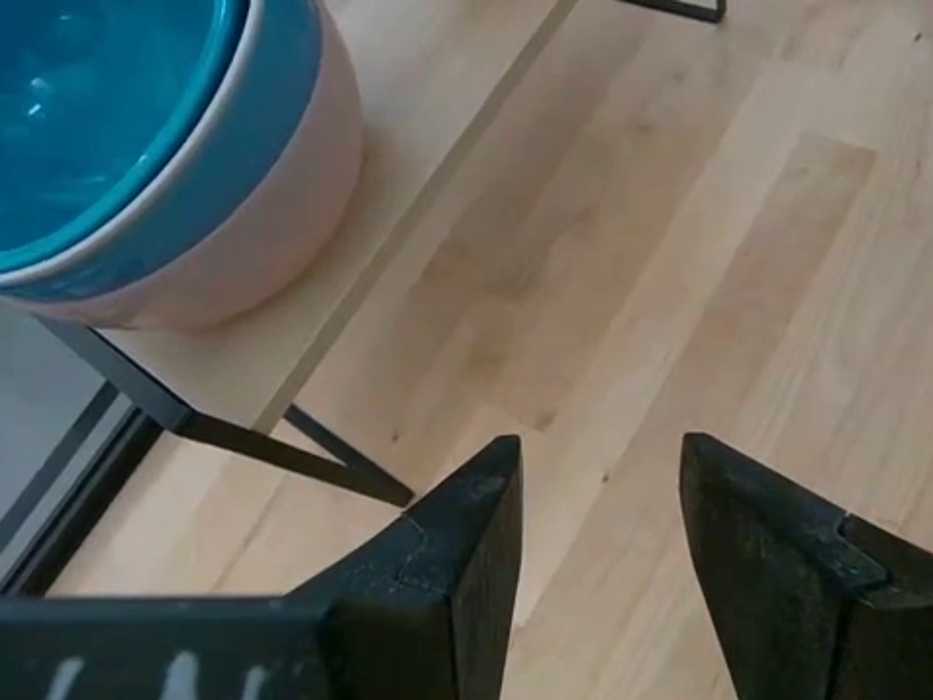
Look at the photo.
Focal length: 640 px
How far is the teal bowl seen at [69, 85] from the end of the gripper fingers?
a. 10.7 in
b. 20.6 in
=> a. 10.7 in
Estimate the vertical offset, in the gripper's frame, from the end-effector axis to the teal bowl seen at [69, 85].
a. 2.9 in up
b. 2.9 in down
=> a. 2.9 in up
